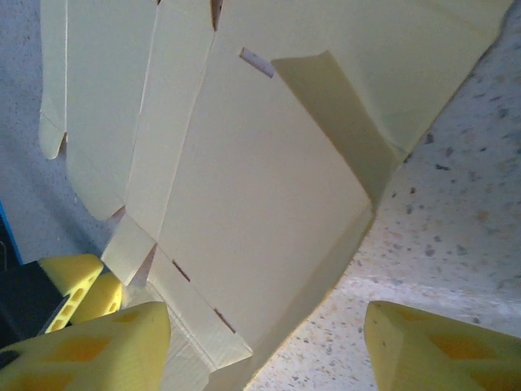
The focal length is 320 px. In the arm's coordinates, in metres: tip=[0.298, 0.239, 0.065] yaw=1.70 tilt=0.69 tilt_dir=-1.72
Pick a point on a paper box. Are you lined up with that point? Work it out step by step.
Paper box: pixel (248, 140)
Spot straight below the gripper: (345, 251)
Offset right in the image ~ -0.051 m
Offset up in the image ~ 0.044 m
Image right, in the arm's axes = (cos(yaw), sin(yaw)) = (cos(1.70), sin(1.70)) = (-0.129, 0.992)
Image up, in the arm's axes = (-sin(yaw), cos(yaw)) = (-0.992, -0.129)
Move = offset right * image right + offset up * image up = -0.051 * (-0.129, 0.992) + 0.044 * (-0.992, -0.129) = (-0.037, -0.056) m
Goal = tip + move = (0.298, 0.239) + (-0.037, -0.056) = (0.261, 0.183) m
Distance to move = sqrt((-0.037)**2 + (-0.056)**2) = 0.067 m
Lined up (within 0.02 m)? 0.067 >= 0.02, so no
